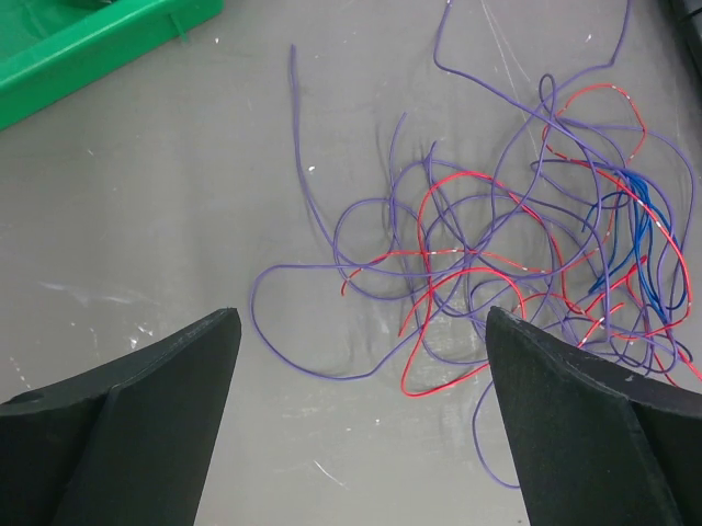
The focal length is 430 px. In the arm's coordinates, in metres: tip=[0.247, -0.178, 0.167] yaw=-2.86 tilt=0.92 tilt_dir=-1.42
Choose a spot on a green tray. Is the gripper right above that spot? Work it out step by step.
Green tray: pixel (59, 44)
Where the gripper would land: (324, 298)
Error right in the image ≈ -0.141 m
Error up in the image ≈ 0.135 m
Image right, in the arm's axes = (cos(yaw), sin(yaw)) = (cos(-2.86), sin(-2.86)) = (-0.961, -0.278)
Image up, in the arm's axes = (-sin(yaw), cos(yaw)) = (0.278, -0.961)
Move = error right × image right + error up × image up = -0.141 × (-0.961, -0.278) + 0.135 × (0.278, -0.961) = (0.173, -0.091) m
Goal = tip + move = (0.247, -0.178) + (0.173, -0.091) = (0.420, -0.269) m
Distance to move = √(0.173² + (-0.091)²) = 0.195 m
Lined up (within 0.02 m)? 0.195 ≥ 0.02, so no
